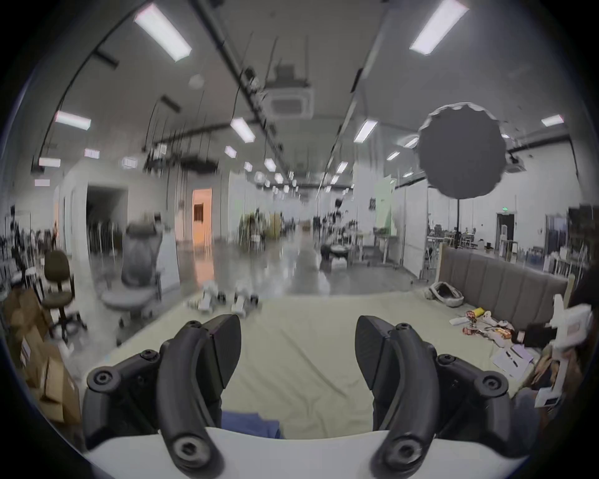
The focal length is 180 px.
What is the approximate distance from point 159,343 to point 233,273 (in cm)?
286.6

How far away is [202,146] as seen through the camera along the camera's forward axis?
20.348ft

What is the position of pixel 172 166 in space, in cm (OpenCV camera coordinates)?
(-548.2, -319.7, 594.1)

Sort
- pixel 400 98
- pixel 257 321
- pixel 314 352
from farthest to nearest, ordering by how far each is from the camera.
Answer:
pixel 400 98, pixel 257 321, pixel 314 352

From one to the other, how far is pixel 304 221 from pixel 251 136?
4628 mm

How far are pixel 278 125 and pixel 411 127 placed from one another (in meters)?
5.583

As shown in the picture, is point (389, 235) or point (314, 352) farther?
point (389, 235)

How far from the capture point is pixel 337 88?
13.617 feet

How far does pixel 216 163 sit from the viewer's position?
6.780 m

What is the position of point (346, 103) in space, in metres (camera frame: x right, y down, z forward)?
(1.644, -4.758, 4.831)

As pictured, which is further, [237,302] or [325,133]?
[325,133]

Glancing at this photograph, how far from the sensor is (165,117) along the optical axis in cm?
451.6

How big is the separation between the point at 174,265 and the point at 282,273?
203.2cm

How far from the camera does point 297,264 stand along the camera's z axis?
4.274 m

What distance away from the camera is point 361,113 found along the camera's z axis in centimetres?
522.5

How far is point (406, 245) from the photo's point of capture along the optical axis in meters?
3.397

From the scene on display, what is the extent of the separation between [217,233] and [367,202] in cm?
626.2

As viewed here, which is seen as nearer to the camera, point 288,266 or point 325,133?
point 288,266

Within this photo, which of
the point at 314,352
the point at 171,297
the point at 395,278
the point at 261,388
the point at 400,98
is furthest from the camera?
the point at 400,98

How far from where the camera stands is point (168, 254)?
214.1 centimetres

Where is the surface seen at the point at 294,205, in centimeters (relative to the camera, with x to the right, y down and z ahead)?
(-21.3, -165.5, 833.3)

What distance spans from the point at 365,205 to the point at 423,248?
3.783 m

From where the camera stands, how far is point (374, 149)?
5866mm
